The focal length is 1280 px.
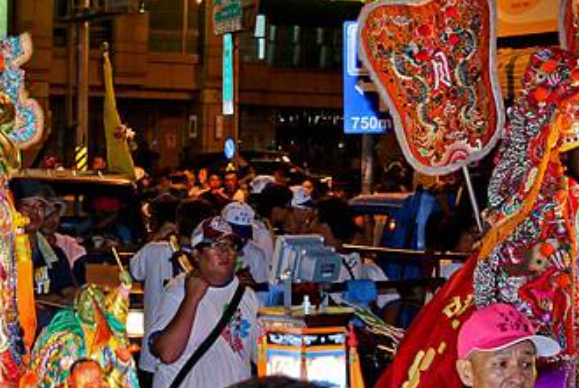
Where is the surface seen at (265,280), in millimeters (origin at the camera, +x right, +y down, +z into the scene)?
(-165, 598, 8944)

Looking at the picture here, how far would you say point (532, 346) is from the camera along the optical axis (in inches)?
158

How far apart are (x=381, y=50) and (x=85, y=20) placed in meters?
17.5

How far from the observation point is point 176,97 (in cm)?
3526

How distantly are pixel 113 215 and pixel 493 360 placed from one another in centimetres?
967

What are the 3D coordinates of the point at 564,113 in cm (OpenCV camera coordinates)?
(158, -47, 751)

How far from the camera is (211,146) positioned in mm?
34831

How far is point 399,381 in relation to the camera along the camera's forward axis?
675cm

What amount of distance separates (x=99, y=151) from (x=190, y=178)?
14.6 meters

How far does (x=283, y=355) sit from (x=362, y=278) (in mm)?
3303

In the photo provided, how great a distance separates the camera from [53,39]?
33229mm

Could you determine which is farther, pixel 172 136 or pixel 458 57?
pixel 172 136

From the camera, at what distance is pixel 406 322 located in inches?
335

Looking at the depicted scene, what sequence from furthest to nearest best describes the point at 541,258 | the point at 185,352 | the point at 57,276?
1. the point at 57,276
2. the point at 541,258
3. the point at 185,352

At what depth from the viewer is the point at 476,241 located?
7.73 meters

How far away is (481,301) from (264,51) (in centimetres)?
3097

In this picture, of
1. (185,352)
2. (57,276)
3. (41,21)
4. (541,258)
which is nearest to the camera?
(185,352)

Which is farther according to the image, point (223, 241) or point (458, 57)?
point (458, 57)

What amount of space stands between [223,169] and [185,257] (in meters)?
14.5

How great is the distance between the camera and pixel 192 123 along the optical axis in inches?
1398

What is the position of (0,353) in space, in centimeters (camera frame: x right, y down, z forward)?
(-129, 71, 568)

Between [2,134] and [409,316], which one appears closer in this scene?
[2,134]

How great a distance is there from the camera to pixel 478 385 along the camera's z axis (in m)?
3.95
